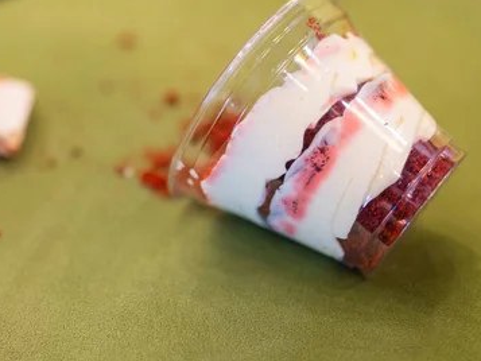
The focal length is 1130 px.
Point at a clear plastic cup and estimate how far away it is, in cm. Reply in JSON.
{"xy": [314, 138], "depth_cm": 33.0}
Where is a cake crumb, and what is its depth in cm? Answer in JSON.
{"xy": [0, 115], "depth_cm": 40.9}
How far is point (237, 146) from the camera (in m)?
0.336
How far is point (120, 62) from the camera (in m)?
0.455
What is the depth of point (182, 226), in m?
0.374
